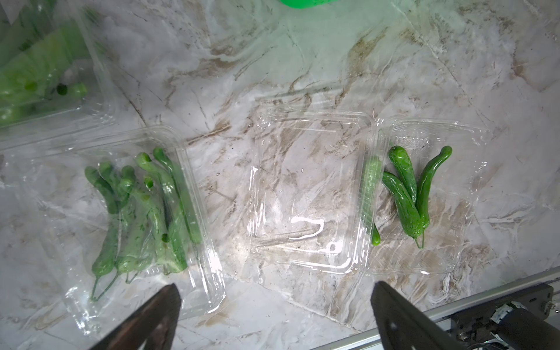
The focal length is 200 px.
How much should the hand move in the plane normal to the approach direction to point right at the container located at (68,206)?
22.9 centimetres to the left, 3.2 centimetres down
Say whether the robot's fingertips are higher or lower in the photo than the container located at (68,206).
lower
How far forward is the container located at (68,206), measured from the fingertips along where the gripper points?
approx. 11.9 centimetres
